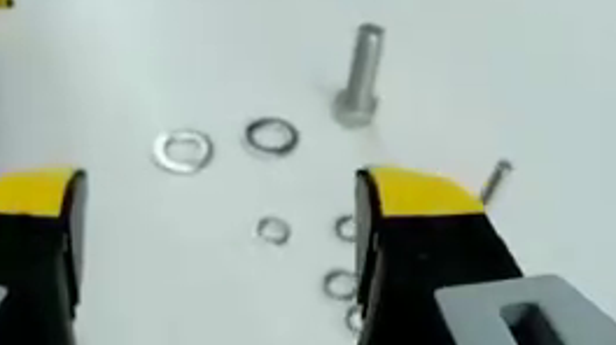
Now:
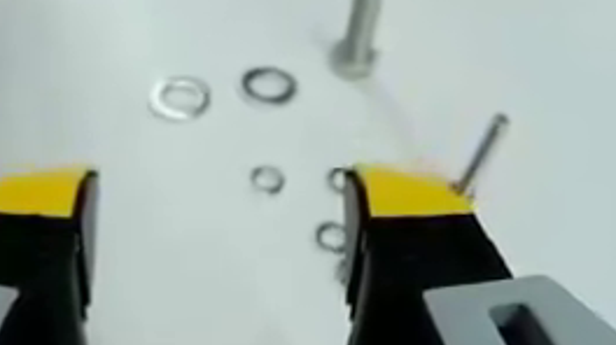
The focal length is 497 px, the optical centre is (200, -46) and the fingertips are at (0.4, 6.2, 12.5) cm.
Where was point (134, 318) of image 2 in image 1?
out of view
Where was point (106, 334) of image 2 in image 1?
out of view
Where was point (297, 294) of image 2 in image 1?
[302, 338]
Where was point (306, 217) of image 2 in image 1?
[312, 266]
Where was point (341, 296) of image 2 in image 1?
[351, 329]
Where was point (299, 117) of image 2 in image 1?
[303, 167]
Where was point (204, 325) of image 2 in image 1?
out of view
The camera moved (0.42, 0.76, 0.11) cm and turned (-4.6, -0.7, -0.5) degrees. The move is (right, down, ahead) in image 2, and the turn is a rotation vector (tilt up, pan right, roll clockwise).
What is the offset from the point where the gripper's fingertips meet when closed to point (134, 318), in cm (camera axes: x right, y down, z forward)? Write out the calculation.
In image 1: out of view, so can't triangulate
Depth ~ 16.2 cm
Right of the camera ~ -2.7 cm
Down from the camera ~ 14.9 cm
Offset = (right, down, depth) - fingertips = (-2.7, 14.9, 16.2) - (0.4, 6.2, 12.5) = (-3.1, 8.7, 3.7) cm
Is that point where the fingertips would close? no
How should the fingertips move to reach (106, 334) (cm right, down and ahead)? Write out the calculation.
In image 1: out of view, so can't triangulate
Depth ~ 15.4 cm
Right of the camera ~ -3.8 cm
Down from the camera ~ 15.3 cm
Offset = (right, down, depth) - fingertips = (-3.8, 15.3, 15.4) - (0.4, 6.2, 12.5) = (-4.2, 9.1, 2.9) cm
Is that point where the fingertips would close? no
